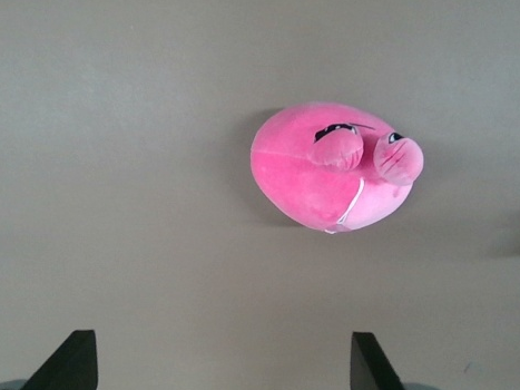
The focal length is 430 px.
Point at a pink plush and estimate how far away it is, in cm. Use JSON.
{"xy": [332, 166], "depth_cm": 39.8}
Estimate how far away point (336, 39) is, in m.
0.563
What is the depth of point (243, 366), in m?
0.631
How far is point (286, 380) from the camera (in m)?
0.635
